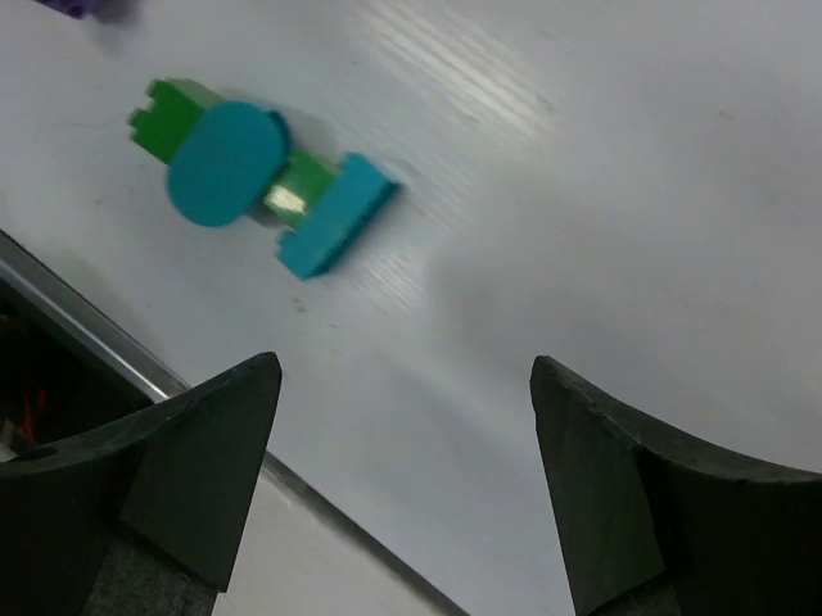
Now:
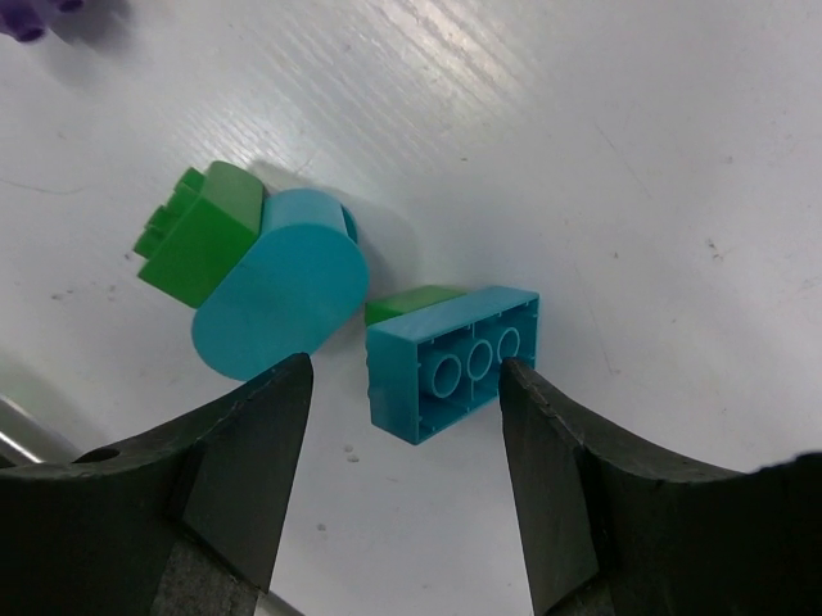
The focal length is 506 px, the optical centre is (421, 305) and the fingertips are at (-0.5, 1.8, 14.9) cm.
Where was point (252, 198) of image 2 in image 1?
[209, 96]
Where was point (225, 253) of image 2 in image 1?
[184, 122]
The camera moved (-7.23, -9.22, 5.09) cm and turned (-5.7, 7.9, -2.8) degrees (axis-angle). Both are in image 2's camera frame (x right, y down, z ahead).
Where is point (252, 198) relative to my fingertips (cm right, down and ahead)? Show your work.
In image 1: (209, 96)
Lens distortion: small
Corrected for the turn = (209, 96) rotated by (5.7, -7.9, 2.8) degrees = (121, 3)
Parallax in y = 3 - 198 = -195 px
Pixels from centre = 3 - 305 = -302 px
Depth = (focal length * move down - pixels from centre * move ahead) / parallax = (506 * (-9.22) - (-302) * 5.09) / (-195) = (-4665.32 - (-1537.18)) / (-195) = -3128.14 / (-195) = 16.0 cm
Right of the camera = (x - centre x) * depth / focal length = (252 - 421) * 16.0 / 506 = -5.3 cm
Down from the camera = (y - centre y) * depth / focal length = (198 - 305) * 16.0 / 506 = -3.4 cm
Offset = (right, down, depth) - fingertips = (-5.3, -3.4, 16.0) - (-0.5, 1.8, 14.9) = (-4.8, -5.2, 1.1) cm
Between the fingers? no
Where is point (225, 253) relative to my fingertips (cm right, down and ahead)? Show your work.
In image 1: (184, 122)
Lens distortion: small
Corrected for the turn = (184, 122) rotated by (5.7, -7.9, 2.8) degrees = (91, 30)
Parallax in y = 30 - 253 = -223 px
Pixels from centre = 30 - 305 = -275 px
Depth = (focal length * move down - pixels from centre * move ahead) / parallax = (506 * (-9.22) - (-275) * 5.09) / (-223) = (-4665.32 - (-1399.75)) / (-223) = -3265.57 / (-223) = 14.6 cm
Right of the camera = (x - centre x) * depth / focal length = (225 - 421) * 14.6 / 506 = -5.7 cm
Down from the camera = (y - centre y) * depth / focal length = (253 - 305) * 14.6 / 506 = -1.5 cm
Offset = (right, down, depth) - fingertips = (-5.7, -1.5, 14.6) - (-0.5, 1.8, 14.9) = (-5.2, -3.3, -0.3) cm
Between the fingers? no
